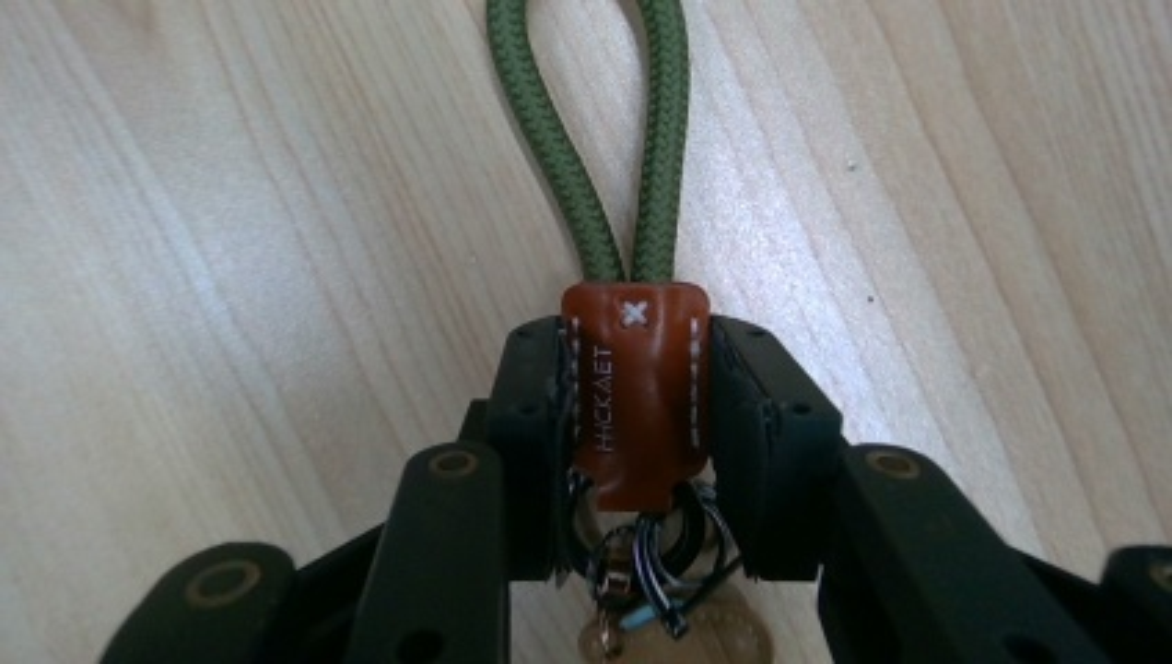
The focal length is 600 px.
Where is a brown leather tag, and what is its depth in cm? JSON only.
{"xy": [637, 325], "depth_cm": 8.3}
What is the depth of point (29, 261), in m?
0.11
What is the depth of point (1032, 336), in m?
0.11
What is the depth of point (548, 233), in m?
0.11
